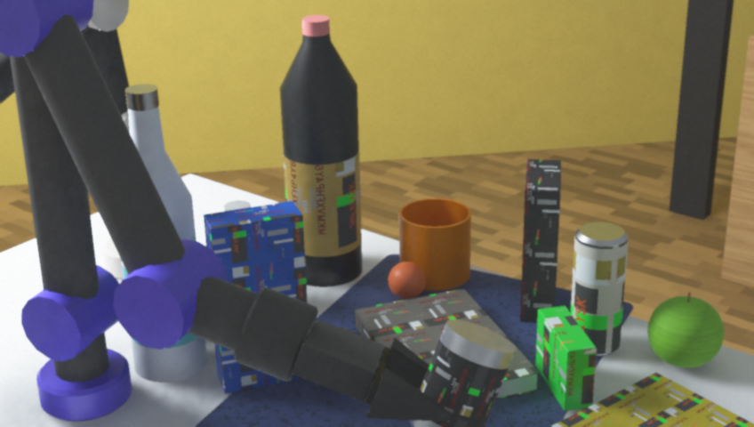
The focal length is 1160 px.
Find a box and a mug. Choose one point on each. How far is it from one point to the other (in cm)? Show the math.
Box: at (540, 237), depth ≈ 123.1 cm
Mug: at (437, 244), depth ≈ 132.5 cm
Offset in the image plane ≈ 10.5 cm
Depth offset = 132.5 − 123.1 = 9.4 cm
Total distance = √(offset in the image plane² + depth offset²) = √(10.5² + 9.4²) = 14.1 cm
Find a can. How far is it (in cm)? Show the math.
Pixel: (599, 283)
Edges: (573, 287), (623, 291)
Apparent span = √((623 − 573)² + (291 − 287)²) = 50 px
True span ≈ 5.1 cm
Depth = focal length × true span ÷ apparent span = 1160 × 5.1 ÷ 50 = 118.3 cm
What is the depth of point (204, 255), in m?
0.991
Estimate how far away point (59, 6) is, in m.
0.971
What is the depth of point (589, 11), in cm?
349.7
